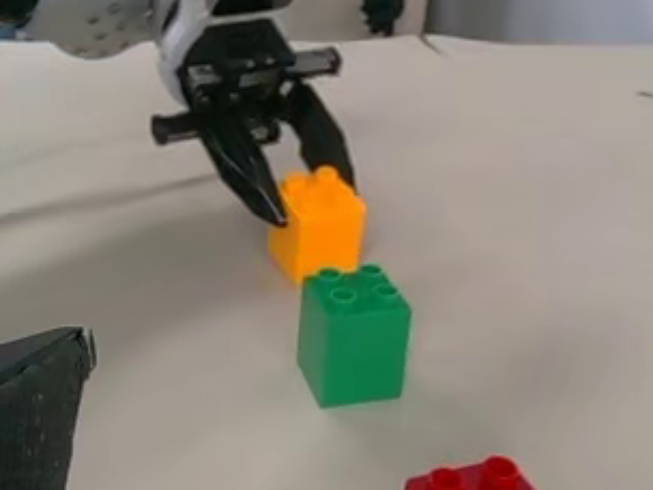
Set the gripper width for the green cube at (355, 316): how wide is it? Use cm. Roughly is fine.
Around 4 cm, I'd say.
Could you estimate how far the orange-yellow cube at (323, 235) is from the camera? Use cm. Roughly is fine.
Roughly 37 cm from the viewpoint.
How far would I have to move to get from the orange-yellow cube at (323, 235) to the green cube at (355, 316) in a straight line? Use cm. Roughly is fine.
About 9 cm, straight-line.
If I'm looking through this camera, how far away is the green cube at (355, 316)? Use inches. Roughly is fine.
About 11 in.
